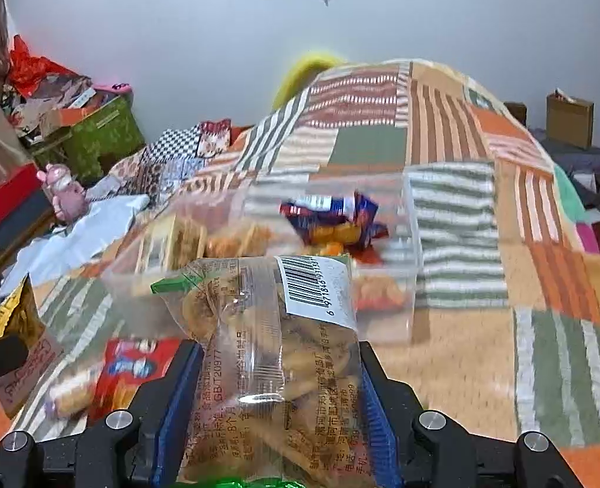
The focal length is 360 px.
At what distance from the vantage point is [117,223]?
84.8 centimetres

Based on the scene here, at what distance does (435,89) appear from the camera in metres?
0.63

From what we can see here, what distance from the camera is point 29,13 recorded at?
1365 millimetres

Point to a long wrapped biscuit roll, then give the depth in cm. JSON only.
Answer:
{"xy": [70, 395], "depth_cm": 24.6}

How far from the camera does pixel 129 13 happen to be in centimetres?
139.2

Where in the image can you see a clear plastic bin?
(400, 225)

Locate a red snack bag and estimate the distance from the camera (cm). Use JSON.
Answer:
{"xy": [129, 373], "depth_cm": 22.7}

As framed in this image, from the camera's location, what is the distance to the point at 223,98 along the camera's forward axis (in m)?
1.65

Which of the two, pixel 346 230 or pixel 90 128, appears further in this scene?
pixel 90 128

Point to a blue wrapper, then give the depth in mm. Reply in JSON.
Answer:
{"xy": [330, 213], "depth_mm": 300}

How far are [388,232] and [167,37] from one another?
164.7 centimetres

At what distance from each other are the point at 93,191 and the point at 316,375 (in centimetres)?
121.1

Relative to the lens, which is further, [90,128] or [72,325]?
[90,128]

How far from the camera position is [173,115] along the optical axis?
1755mm

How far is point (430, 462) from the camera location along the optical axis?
0.214ft

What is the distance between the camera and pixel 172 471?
2.66 inches

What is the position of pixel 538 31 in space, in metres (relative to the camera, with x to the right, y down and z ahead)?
(1.047, -0.926, 1.119)

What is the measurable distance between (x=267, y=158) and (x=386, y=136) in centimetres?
18.7

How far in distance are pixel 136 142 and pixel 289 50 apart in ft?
3.07

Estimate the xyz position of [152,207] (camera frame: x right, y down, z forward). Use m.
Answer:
(-0.449, -0.115, 1.044)

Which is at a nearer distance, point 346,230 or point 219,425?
point 219,425
